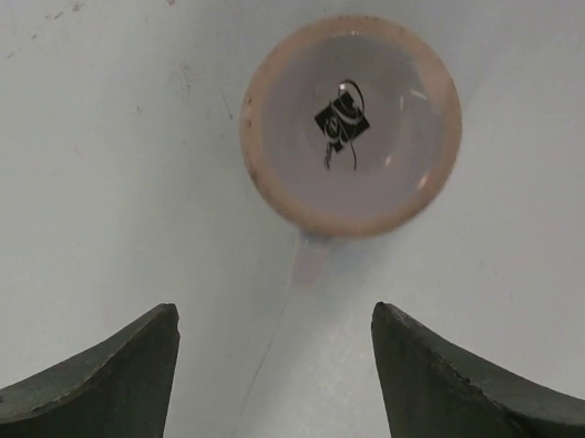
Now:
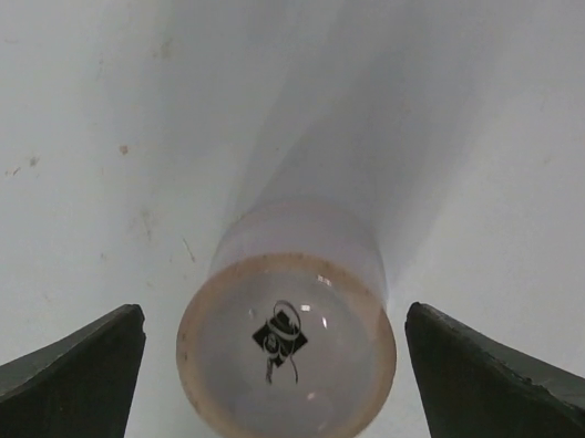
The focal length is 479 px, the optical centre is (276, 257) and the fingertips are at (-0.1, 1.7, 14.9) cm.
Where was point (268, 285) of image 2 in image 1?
[337, 56]
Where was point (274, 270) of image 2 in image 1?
[346, 36]
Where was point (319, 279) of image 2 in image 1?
[392, 47]
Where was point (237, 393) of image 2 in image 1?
[298, 177]
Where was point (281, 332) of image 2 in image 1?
[344, 115]
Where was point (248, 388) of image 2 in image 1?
[308, 174]
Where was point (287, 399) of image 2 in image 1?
[344, 187]
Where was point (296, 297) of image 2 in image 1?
[363, 73]
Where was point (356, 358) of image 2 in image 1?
[418, 139]
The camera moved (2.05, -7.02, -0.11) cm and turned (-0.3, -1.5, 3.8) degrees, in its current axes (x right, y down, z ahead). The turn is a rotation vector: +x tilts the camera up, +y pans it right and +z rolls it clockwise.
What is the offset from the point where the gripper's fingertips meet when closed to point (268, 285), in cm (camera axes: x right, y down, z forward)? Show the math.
In image 1: (337, 56)
Lens distortion: small
Corrected for the turn = (337, 56) rotated by (0.3, 1.5, -3.8) degrees = (336, 48)
Parallax in y = 48 − 285 = -237 px
Pixels from centre = 48 − 257 = -209 px
Depth = (focal length × move down − pixels from centre × move ahead) ÷ parallax = (479 × (-7.02) − (-209) × (-0.11)) ÷ (-237) = (-3362.58 − 22.99) ÷ (-237) = -3385.57 ÷ (-237) = 14.3 cm
Right of the camera = (x − centre x) × depth ÷ focal length = (268 − 276) × 14.3 ÷ 479 = -0.2 cm
Down from the camera = (y − centre y) × depth ÷ focal length = (285 − 257) × 14.3 ÷ 479 = 0.8 cm
From the fingertips = (right, down, depth) − fingertips = (-0.2, 0.8, 14.3) − (-0.1, 1.7, 14.9) = (-0.1, -0.9, -0.6) cm
Between the fingers? maybe
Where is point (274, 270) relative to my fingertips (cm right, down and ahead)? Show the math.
In image 1: (346, 36)
Lens distortion: small
Corrected for the turn = (346, 36) rotated by (0.3, 1.5, -3.8) degrees = (344, 28)
Parallax in y = 28 − 270 = -242 px
Pixels from centre = 28 − 257 = -229 px
Depth = (focal length × move down − pixels from centre × move ahead) ÷ parallax = (479 × (-7.02) − (-229) × (-0.11)) ÷ (-242) = (-3362.58 − 25.19) ÷ (-242) = -3387.77 ÷ (-242) = 14.0 cm
Right of the camera = (x − centre x) × depth ÷ focal length = (274 − 276) × 14.0 ÷ 479 = -0.1 cm
Down from the camera = (y − centre y) × depth ÷ focal length = (270 − 257) × 14.0 ÷ 479 = 0.4 cm
From the fingertips = (right, down, depth) − fingertips = (-0.1, 0.4, 14.0) − (-0.1, 1.7, 14.9) = (0.0, -1.3, -0.9) cm
Between the fingers? maybe
